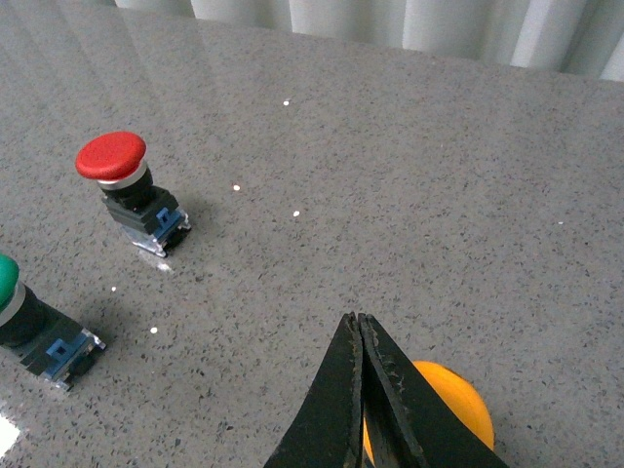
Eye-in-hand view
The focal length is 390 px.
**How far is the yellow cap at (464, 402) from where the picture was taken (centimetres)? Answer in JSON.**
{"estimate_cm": 11.8}

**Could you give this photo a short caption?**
A dark gripper reaches over a speckled grey surface with red-, green- and yellow-topped pieces on it.

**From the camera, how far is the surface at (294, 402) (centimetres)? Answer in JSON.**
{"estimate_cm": 19.7}

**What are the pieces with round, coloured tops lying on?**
A speckled surface

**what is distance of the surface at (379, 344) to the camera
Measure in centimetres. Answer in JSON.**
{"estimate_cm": 8.3}

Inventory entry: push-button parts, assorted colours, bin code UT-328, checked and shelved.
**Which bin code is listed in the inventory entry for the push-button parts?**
The bin code listed is UT-328.

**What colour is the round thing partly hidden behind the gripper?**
Yellow-orange

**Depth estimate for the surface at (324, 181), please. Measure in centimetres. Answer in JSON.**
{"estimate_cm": 29.8}

